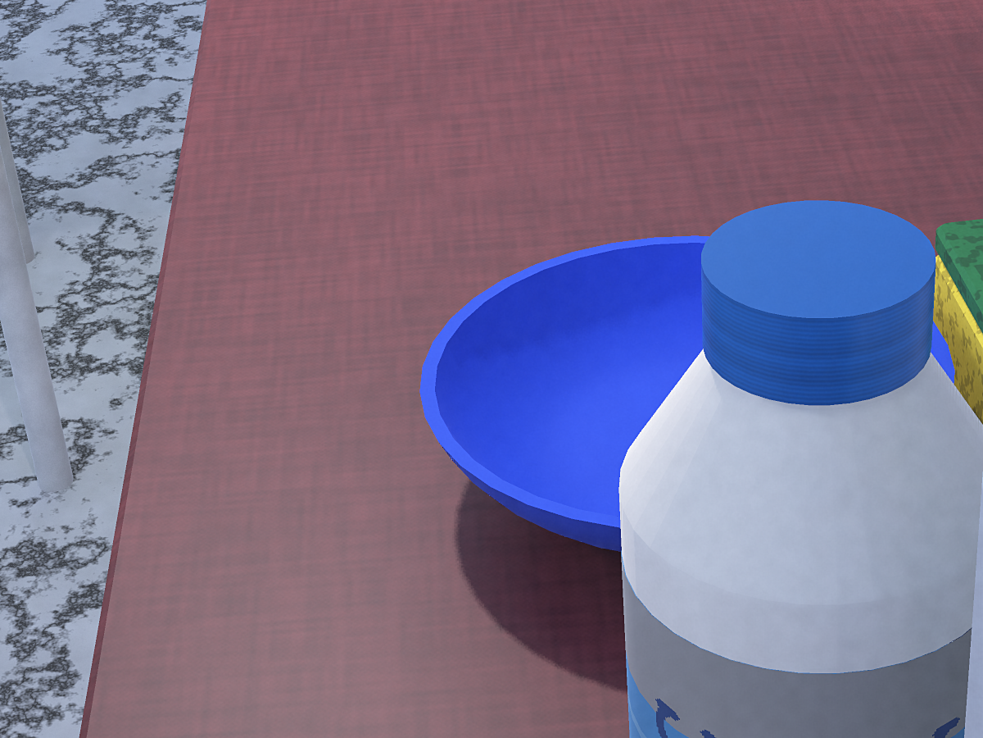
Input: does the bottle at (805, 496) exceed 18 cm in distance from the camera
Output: Yes
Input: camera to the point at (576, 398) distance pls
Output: ~45.0 cm
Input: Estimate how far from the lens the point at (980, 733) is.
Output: ~26.6 cm
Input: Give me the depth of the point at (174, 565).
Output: ~41.9 cm
